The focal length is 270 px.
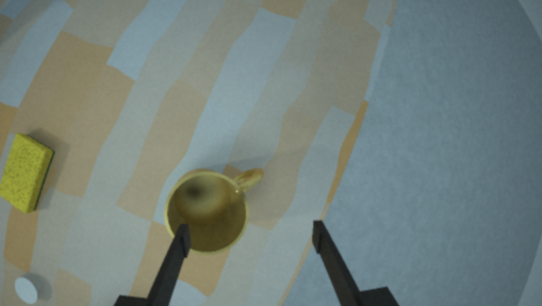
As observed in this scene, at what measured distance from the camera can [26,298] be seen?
23.4 cm

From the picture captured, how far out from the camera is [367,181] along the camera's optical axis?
4.325 feet

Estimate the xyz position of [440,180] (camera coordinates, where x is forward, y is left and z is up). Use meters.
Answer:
(1.500, -1.101, -0.165)

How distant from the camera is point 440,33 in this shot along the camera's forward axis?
157.6cm

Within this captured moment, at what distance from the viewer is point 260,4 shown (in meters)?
0.37

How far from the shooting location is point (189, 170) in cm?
33.8

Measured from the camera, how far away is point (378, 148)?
1.34 metres

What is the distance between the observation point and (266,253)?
0.37m

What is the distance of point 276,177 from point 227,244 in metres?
0.14

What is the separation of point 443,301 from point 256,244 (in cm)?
206.2

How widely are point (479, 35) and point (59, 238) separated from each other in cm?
294.2

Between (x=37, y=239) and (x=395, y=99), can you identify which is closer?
(x=37, y=239)

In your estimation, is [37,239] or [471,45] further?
[471,45]

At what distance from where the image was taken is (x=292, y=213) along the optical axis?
37.8 cm

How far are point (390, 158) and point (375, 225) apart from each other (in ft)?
1.21

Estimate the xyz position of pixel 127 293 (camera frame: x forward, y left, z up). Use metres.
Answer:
(0.304, 0.202, -0.198)
